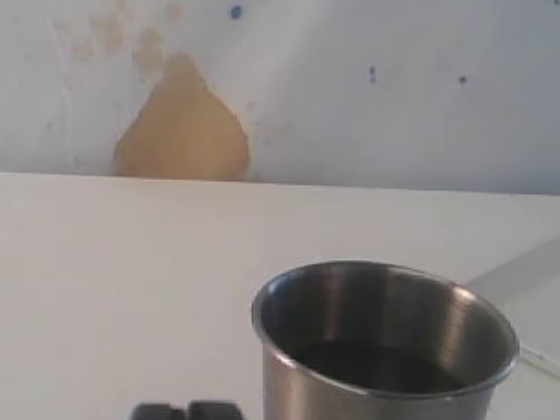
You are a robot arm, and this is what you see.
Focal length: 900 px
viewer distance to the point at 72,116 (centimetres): 70.2
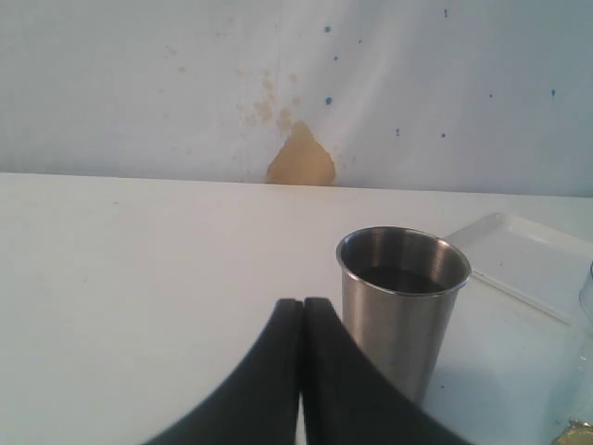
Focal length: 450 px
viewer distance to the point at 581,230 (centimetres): 63.5
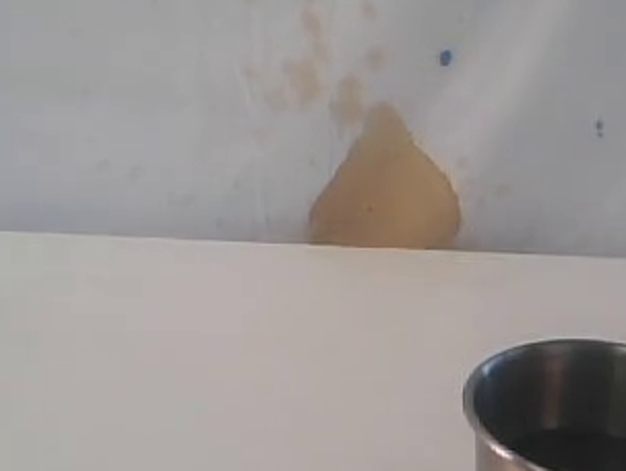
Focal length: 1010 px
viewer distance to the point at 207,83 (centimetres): 69.7
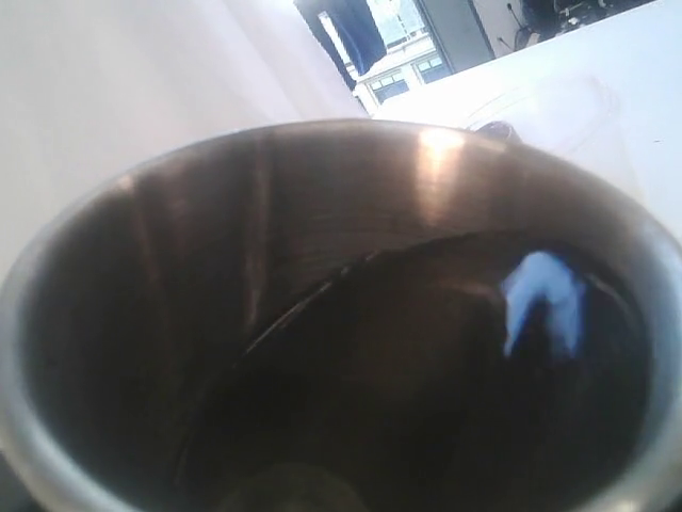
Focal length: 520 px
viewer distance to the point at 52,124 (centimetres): 50.2
